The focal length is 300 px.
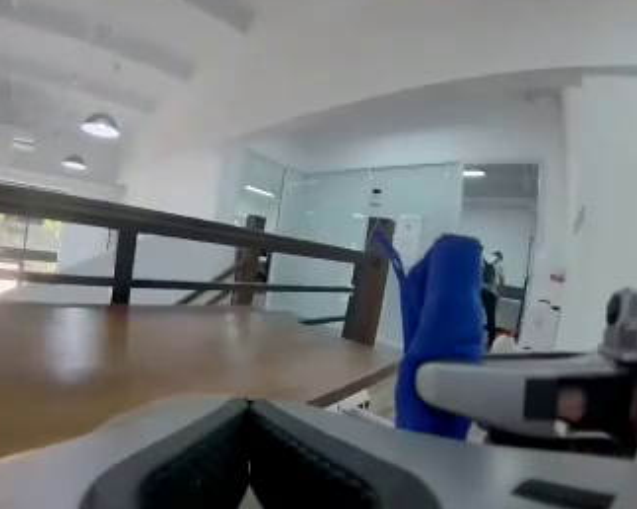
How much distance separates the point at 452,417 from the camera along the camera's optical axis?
15.1 centimetres

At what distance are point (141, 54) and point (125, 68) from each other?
1.384ft

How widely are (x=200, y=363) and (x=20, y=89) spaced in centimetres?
636.8

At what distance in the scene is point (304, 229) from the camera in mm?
4859

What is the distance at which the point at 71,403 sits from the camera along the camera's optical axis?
250 mm

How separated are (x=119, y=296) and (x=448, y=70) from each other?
2.178 meters

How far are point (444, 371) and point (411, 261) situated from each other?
3.872 metres

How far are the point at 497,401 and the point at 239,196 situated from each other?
13.809 feet

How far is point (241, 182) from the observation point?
13.412 feet

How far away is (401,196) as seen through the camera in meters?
4.009

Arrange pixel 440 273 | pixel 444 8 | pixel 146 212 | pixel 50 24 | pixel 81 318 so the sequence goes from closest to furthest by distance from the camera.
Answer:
1. pixel 440 273
2. pixel 81 318
3. pixel 146 212
4. pixel 444 8
5. pixel 50 24

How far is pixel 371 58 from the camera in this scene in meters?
2.105

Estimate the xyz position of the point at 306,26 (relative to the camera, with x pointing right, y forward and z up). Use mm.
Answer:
(-6, 2568, 2248)

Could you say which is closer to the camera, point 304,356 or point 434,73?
point 304,356

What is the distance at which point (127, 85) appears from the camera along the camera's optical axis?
3887 mm

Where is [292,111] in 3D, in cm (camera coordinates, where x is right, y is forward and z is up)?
(-19.0, 257.7, 130.4)

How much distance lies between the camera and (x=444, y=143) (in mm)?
3481

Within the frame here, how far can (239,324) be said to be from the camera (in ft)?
2.649

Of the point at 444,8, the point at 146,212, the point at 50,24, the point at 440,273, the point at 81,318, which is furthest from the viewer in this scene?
the point at 50,24

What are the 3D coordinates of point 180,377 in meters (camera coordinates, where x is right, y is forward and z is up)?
(-0.206, 0.406, -0.195)

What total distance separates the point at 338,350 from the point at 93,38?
4826 millimetres

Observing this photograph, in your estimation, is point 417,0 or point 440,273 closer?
point 440,273

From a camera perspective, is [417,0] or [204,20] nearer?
[417,0]
